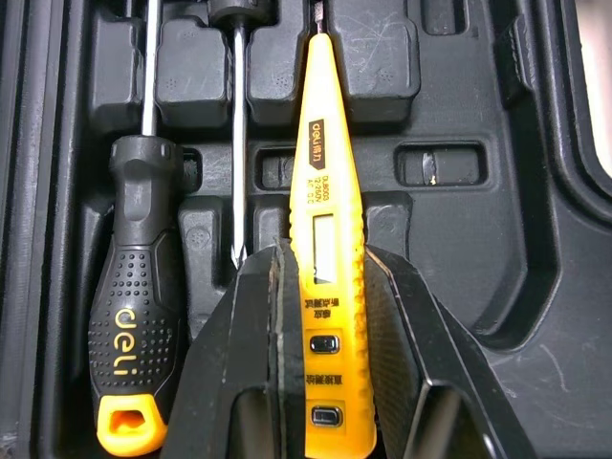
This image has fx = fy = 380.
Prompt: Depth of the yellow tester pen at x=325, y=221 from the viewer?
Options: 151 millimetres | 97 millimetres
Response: 97 millimetres

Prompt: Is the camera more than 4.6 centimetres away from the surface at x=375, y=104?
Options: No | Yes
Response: Yes

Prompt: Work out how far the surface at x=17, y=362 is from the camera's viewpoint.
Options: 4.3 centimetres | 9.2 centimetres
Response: 9.2 centimetres

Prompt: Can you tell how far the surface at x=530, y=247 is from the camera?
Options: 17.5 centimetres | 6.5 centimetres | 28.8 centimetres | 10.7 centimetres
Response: 10.7 centimetres

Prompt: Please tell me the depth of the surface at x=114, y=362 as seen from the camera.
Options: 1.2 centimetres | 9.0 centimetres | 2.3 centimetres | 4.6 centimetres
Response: 9.0 centimetres

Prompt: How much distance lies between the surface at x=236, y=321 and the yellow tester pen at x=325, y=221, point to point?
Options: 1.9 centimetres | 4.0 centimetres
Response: 4.0 centimetres

